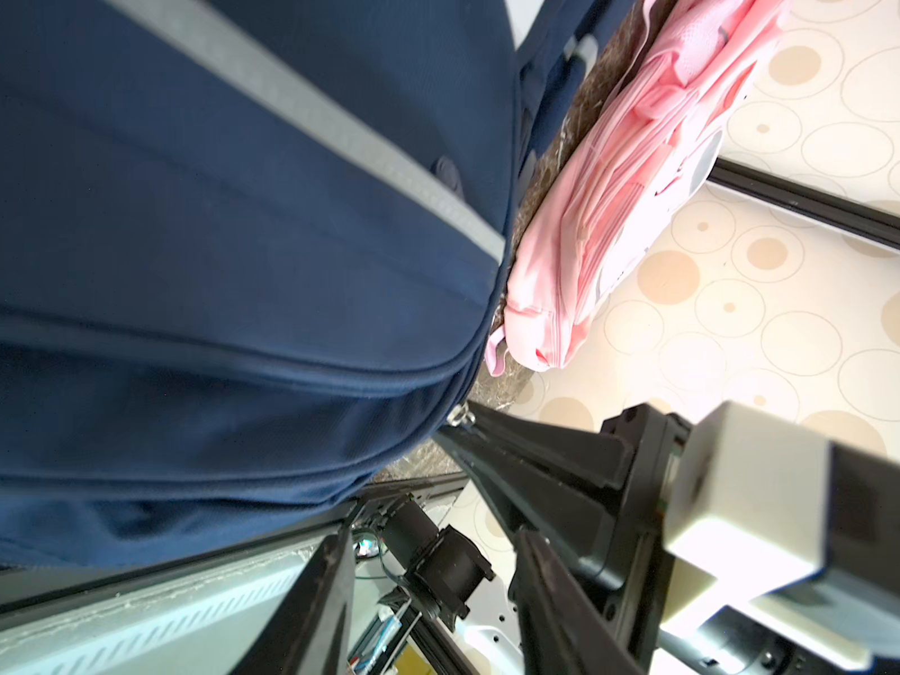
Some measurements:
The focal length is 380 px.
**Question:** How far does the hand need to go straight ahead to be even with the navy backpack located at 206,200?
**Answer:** 0.7 centimetres

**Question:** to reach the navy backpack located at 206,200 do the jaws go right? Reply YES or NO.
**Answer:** NO

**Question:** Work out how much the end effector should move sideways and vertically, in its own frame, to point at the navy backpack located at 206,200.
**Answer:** left: 4.0 centimetres; up: 7.8 centimetres

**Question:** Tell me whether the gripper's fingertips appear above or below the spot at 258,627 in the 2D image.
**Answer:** above

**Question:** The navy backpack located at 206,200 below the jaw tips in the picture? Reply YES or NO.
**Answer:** NO

